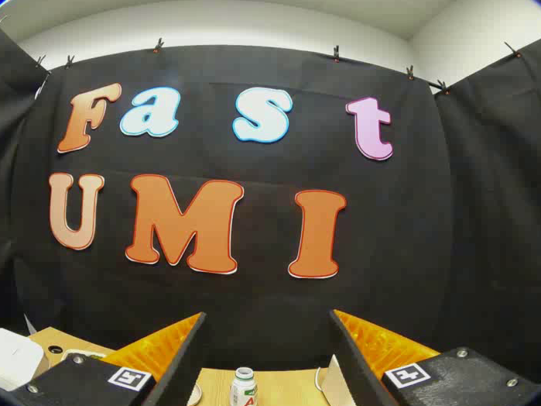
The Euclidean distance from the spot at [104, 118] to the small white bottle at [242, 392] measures 104 cm.
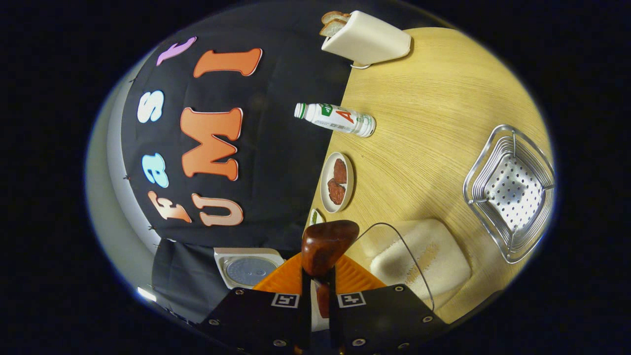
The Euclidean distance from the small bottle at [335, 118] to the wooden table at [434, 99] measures 21 cm.
